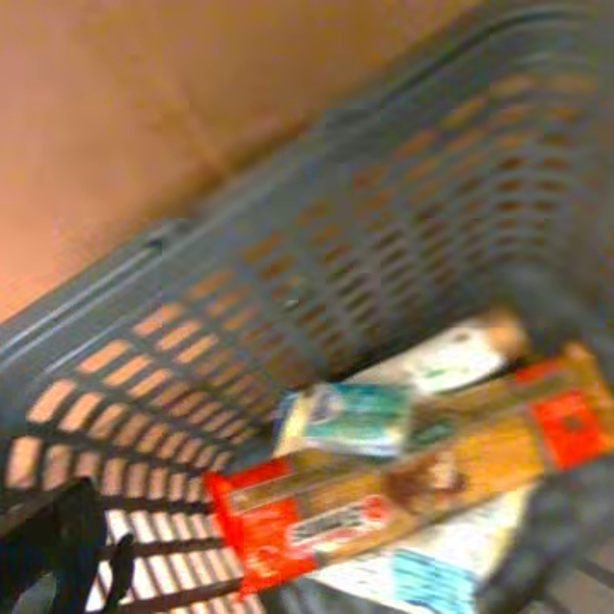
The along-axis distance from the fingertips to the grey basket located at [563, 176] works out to 0.306 m.
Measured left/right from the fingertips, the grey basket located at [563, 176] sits 0.123 m right.
